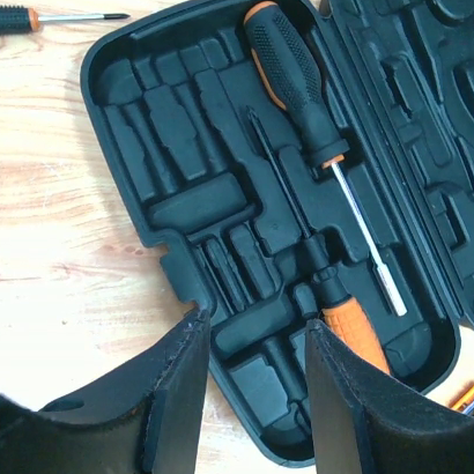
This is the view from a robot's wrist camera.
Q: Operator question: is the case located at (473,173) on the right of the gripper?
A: yes
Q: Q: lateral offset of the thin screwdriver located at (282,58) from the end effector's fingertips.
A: 0.4 inches right or so.
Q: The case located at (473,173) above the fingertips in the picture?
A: Yes.
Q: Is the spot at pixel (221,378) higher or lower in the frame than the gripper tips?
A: The spot at pixel (221,378) is lower in the frame.
